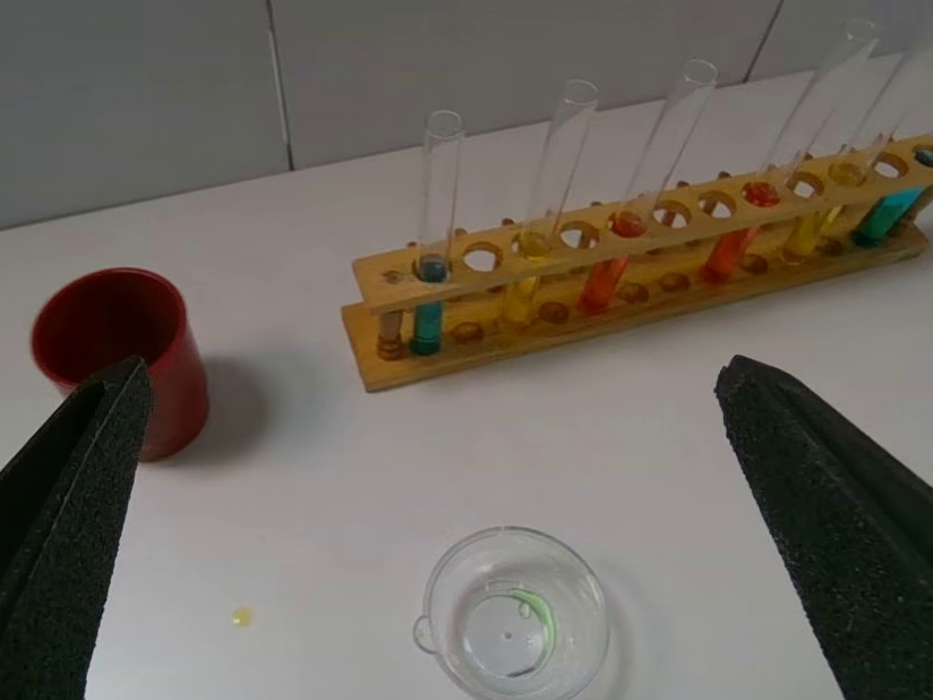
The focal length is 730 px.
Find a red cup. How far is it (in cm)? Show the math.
Position in the image: (116, 315)
Endpoints: (65, 287), (203, 425)
Size in the image = √((203 − 65)² + (425 − 287)²) = 195 px
True size ≈ 10.9 cm
Distance = focal length × true size ÷ size in the image = 730 × 10.9 ÷ 195 = 40.8 cm
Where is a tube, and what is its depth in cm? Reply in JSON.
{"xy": [679, 114], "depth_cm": 34.8}
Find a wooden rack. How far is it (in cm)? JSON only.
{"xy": [659, 290], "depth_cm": 49.4}
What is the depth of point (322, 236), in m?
0.542
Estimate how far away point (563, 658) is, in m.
0.378
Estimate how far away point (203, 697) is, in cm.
37.2
